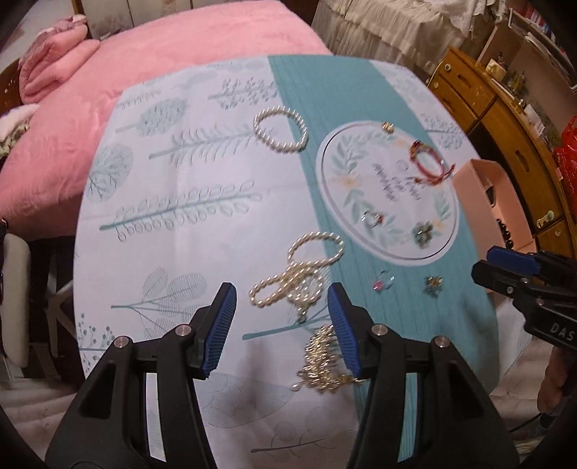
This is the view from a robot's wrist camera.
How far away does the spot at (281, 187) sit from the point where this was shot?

22.2cm or so.

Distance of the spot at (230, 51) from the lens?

Approximately 57.4cm.

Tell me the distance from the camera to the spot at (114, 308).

Roughly 16.2cm.

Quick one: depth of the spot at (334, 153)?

Estimated at 24.4cm.

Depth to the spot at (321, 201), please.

Estimated at 21.8cm.

